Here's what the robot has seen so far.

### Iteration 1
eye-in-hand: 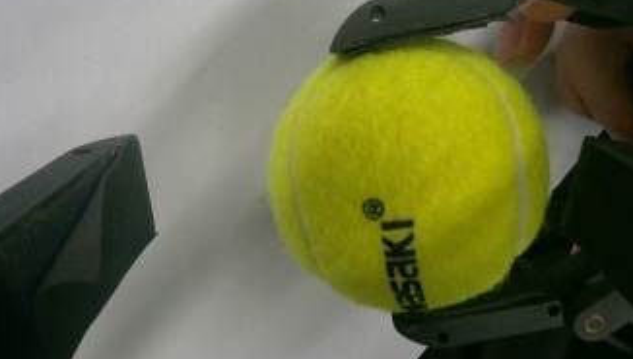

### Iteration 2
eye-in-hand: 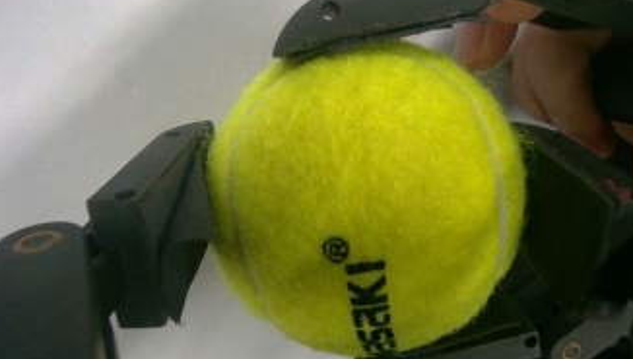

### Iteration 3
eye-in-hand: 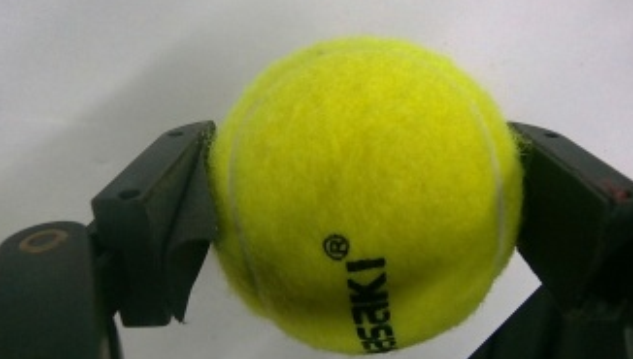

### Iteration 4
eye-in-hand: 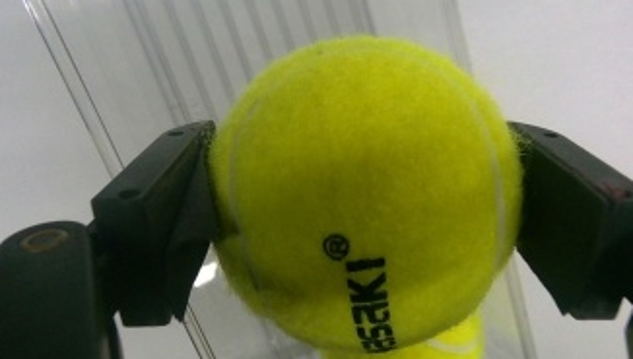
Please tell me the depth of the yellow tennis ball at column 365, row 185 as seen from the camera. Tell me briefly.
Approximately 7.1 cm.
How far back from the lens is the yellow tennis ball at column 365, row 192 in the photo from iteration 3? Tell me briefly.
About 6.0 cm from the camera.
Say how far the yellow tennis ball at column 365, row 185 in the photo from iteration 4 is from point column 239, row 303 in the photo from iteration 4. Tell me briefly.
It comes to 14.9 cm.
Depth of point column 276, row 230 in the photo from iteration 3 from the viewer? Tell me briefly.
I'd estimate 6.4 cm.
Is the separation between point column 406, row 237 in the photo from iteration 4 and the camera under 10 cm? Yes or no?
yes
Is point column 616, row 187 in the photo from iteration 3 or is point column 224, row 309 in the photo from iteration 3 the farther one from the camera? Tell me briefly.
Probably point column 224, row 309 in the photo from iteration 3.
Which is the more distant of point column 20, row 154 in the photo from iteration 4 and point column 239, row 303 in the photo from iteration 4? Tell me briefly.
It's point column 239, row 303 in the photo from iteration 4.
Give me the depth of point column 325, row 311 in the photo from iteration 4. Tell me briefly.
That's 8.0 cm.
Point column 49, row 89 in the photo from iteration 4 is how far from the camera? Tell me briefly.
Its depth is about 17.0 cm.
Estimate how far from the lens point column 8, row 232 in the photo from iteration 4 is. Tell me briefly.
18.1 cm.
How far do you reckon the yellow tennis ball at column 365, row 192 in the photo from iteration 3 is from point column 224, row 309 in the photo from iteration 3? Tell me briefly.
Just about 12.3 cm.
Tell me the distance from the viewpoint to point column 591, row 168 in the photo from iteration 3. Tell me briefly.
The depth is 6.6 cm.
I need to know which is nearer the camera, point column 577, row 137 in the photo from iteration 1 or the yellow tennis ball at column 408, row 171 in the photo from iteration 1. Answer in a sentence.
Pretty sure it's the yellow tennis ball at column 408, row 171 in the photo from iteration 1.
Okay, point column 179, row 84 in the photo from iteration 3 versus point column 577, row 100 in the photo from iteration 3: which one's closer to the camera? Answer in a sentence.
The closer one is point column 179, row 84 in the photo from iteration 3.
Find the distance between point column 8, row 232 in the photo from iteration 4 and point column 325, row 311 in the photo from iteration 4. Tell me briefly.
approx 16.4 cm
